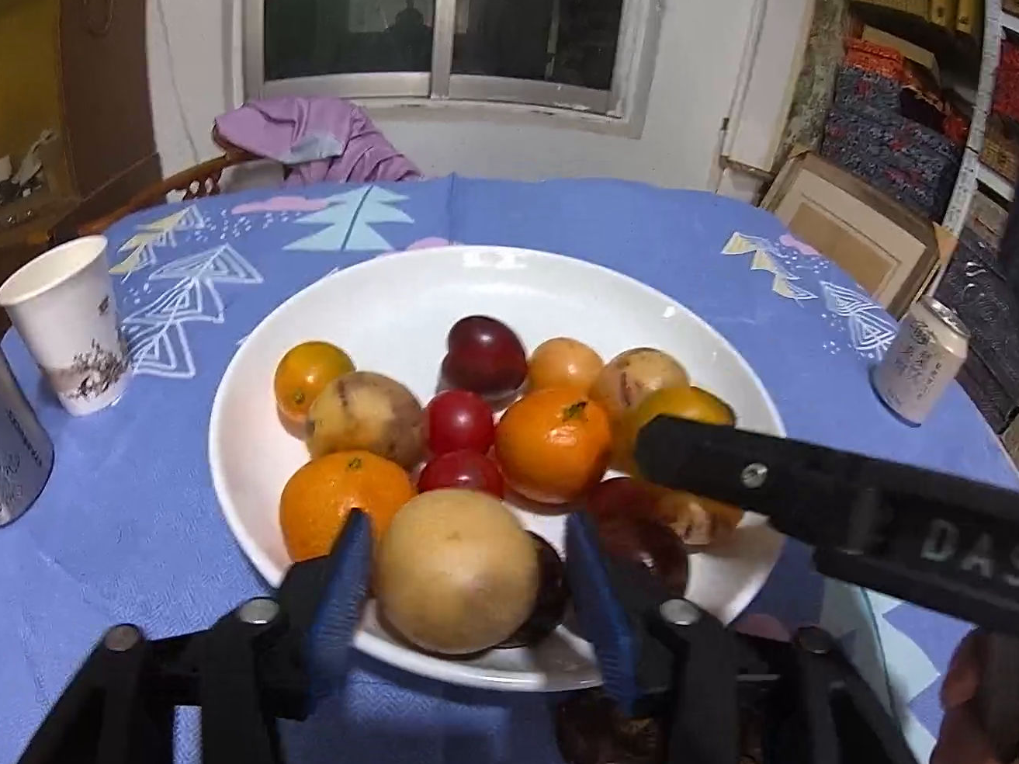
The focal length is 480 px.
1. If motion from the paper cup's position to the round tan fruit seen at <455, 583>'s position continued one more equal step, would it end up to the right or left of the round tan fruit seen at <455, 583>?
right
2. Is the sign of range_to(the round tan fruit seen at <455, 583>) minus range_to(the paper cup) positive or negative?
negative
3. Seen from in front of a backlit sign showing this photo, does the paper cup appear to the left or right of the round tan fruit seen at <455, 583>?
left
4. Suppose the round tan fruit seen at <455, 583> were placed in the paper cup's spot. Would it appear smaller in the camera image than it does now?
yes
